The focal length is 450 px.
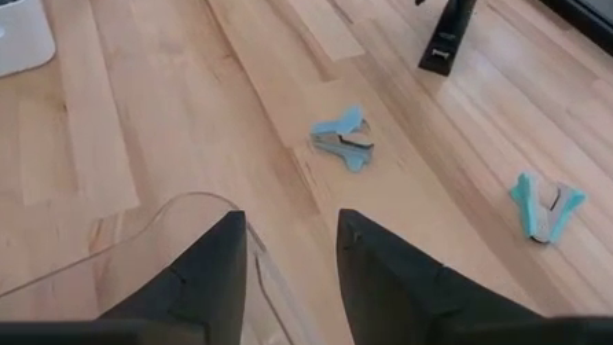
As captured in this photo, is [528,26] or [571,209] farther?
[528,26]

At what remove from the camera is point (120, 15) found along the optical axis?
50.5 cm

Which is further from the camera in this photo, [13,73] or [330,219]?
[13,73]

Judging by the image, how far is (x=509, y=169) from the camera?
424mm

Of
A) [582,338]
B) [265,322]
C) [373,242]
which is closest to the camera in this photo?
[582,338]

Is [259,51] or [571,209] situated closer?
[571,209]

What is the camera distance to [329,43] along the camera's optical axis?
1.652ft

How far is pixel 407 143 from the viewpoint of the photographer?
43.0 cm

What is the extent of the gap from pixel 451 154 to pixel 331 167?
0.368ft

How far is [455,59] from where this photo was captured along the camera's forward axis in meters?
0.505

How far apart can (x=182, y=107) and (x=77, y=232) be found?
0.510 feet

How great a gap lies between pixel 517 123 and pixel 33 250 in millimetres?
451

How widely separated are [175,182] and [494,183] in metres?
0.279

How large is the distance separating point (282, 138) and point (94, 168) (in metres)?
0.174

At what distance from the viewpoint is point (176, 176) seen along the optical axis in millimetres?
383

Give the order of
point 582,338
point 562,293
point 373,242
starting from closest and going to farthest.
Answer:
point 582,338
point 373,242
point 562,293

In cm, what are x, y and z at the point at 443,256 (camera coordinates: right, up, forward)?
(10.5, -6.5, 36.8)

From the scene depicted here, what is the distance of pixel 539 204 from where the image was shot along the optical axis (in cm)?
38.9

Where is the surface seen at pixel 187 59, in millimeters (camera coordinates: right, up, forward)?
(-130, 123, 470)

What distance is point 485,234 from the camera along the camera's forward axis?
0.383m

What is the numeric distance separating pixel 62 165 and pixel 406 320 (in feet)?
1.270

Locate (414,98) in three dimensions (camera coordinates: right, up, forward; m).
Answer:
(0.107, 0.076, 0.466)

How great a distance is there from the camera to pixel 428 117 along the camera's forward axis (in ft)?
1.483
